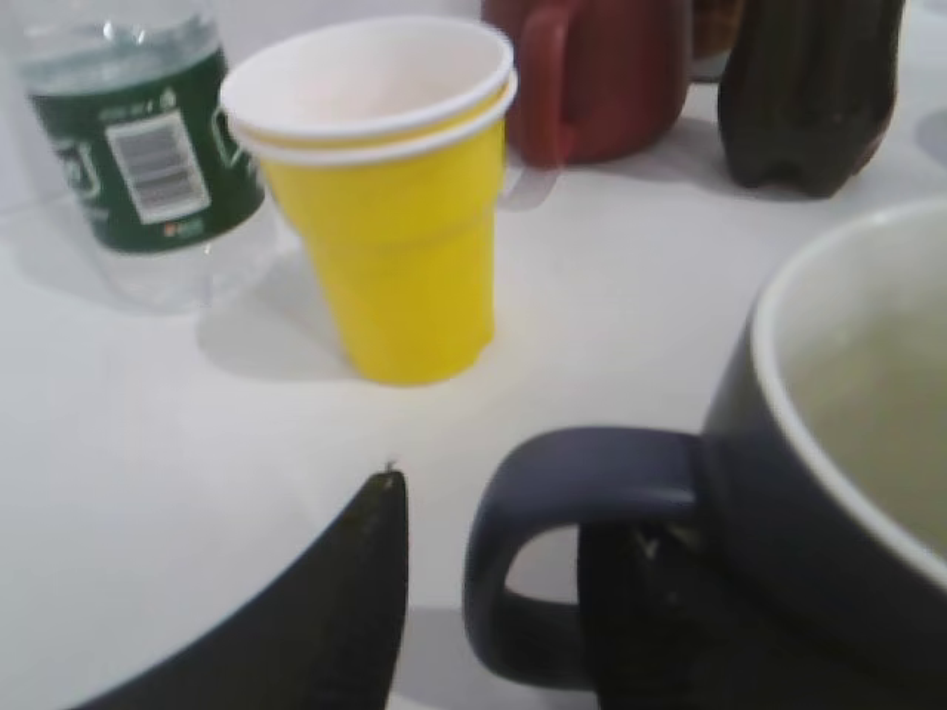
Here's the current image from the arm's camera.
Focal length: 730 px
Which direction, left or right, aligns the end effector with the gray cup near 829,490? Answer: right
